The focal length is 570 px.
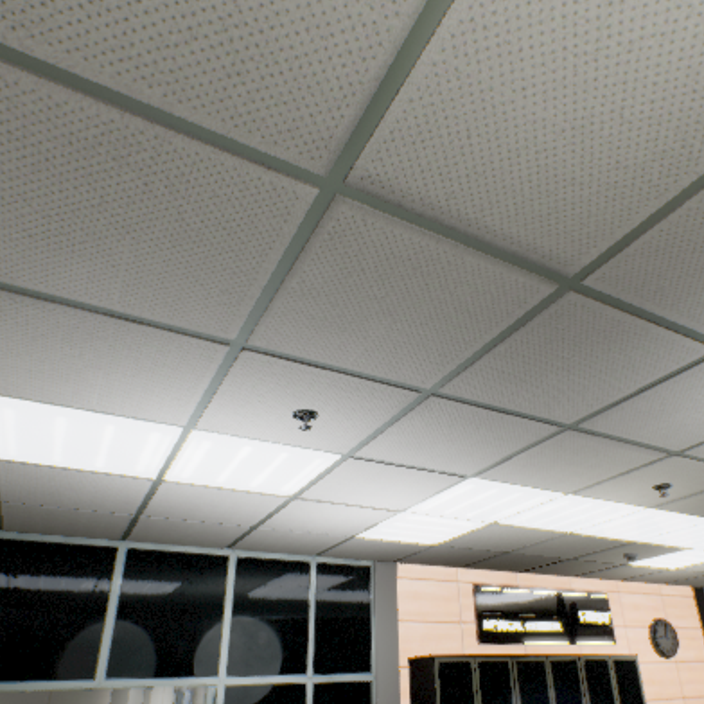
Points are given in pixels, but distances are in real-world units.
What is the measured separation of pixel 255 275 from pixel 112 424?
1.65 m

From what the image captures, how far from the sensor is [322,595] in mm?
6240

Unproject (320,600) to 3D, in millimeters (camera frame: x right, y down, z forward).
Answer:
(-336, 2810, 6200)

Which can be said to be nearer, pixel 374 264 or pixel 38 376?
pixel 374 264

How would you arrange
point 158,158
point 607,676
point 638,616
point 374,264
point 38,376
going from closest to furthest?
point 158,158 → point 374,264 → point 38,376 → point 607,676 → point 638,616

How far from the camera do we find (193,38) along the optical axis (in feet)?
4.86

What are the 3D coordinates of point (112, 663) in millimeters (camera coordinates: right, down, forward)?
(-2162, 2859, 5138)

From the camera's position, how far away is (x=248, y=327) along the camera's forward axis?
252 cm

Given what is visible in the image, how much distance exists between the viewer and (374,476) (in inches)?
161

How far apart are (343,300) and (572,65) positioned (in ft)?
3.74

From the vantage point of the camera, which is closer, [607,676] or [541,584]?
[607,676]

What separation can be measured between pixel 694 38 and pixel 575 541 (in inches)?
218

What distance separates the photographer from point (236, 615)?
5769 mm

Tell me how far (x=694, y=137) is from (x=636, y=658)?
7.69 meters

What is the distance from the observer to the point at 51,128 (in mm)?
1705

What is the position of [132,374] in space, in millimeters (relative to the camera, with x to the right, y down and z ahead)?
(-1029, 129, 2841)

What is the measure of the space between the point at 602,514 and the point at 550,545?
4.08ft

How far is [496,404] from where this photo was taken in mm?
3085

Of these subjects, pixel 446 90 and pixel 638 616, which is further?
pixel 638 616

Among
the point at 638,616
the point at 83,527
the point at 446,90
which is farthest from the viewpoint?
the point at 638,616

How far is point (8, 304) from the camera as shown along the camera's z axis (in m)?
2.39

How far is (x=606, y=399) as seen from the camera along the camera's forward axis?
3.02 metres

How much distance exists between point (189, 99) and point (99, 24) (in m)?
0.24
